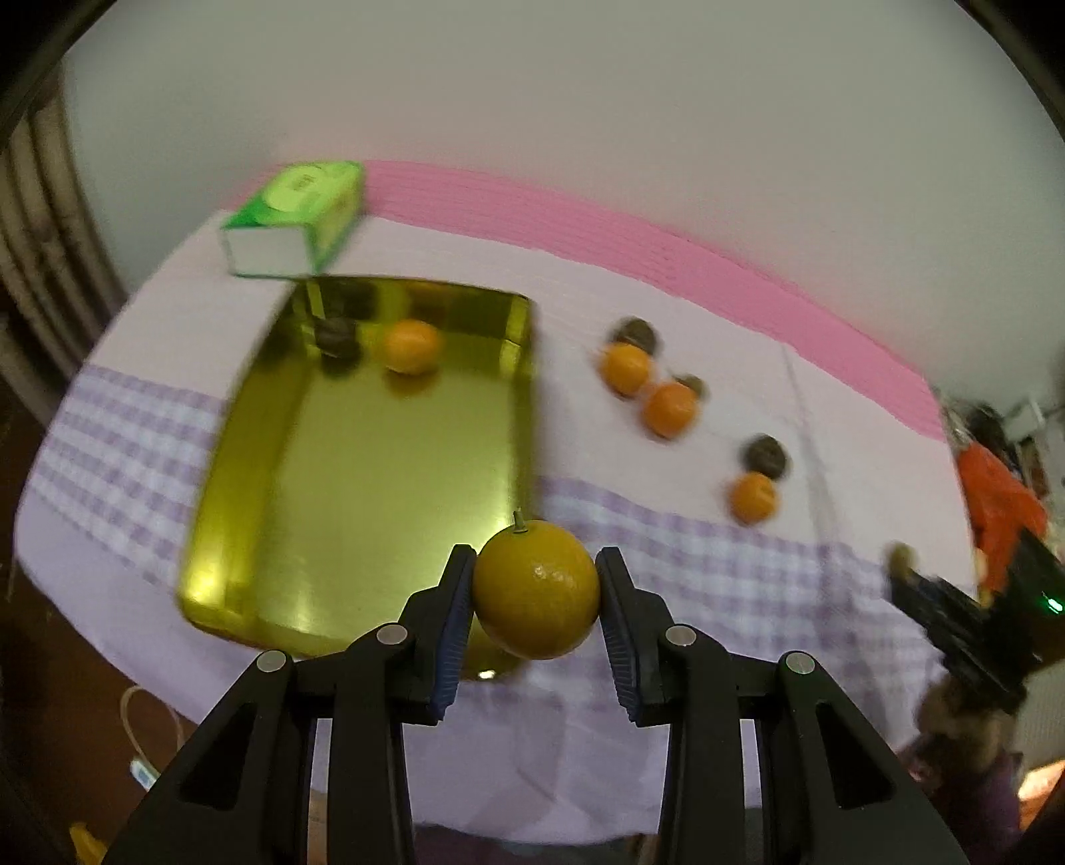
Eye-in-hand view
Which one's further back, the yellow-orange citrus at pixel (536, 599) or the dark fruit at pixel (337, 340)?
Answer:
The dark fruit
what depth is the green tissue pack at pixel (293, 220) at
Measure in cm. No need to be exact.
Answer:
25 cm
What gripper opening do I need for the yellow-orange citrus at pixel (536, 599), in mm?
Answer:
32 mm
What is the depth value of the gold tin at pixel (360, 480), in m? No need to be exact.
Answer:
0.23 m
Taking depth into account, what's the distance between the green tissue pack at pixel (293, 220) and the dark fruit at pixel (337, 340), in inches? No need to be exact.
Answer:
5 in
